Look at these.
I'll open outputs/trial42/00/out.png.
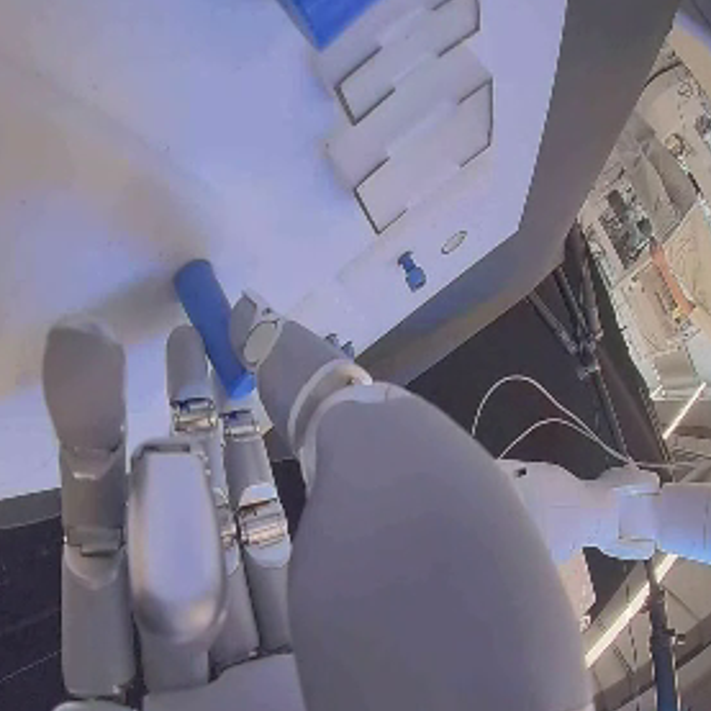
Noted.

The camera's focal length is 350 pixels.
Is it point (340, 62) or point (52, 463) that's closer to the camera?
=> Point (340, 62).
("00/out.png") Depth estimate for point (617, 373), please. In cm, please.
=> 128.4 cm.
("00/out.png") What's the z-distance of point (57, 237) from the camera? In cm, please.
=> 8.7 cm.
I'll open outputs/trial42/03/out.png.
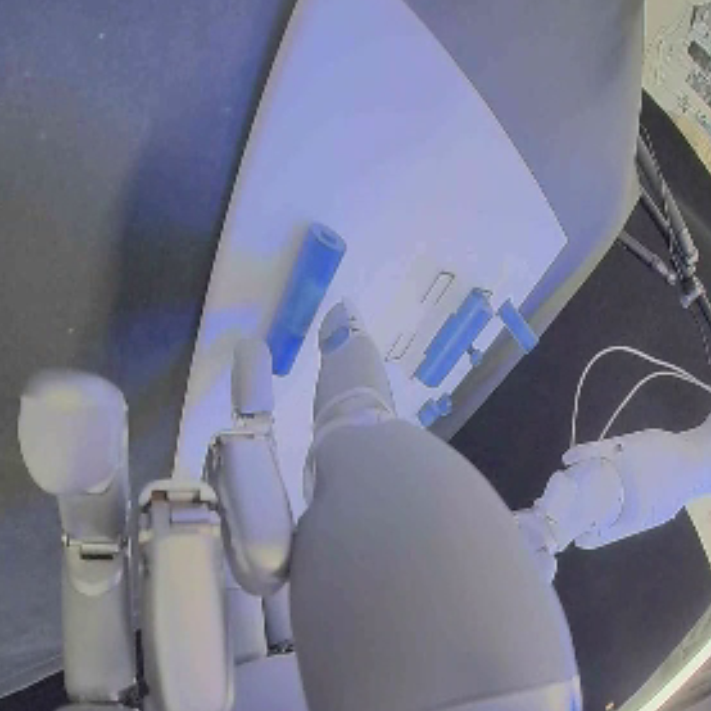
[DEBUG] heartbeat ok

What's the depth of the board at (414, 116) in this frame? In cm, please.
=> 11.7 cm.
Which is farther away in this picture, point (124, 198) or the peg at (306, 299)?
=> The peg at (306, 299).
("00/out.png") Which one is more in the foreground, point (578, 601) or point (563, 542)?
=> Point (563, 542).
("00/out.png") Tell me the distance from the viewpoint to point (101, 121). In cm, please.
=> 7.5 cm.
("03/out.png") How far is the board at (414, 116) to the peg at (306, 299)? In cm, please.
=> 6.6 cm.
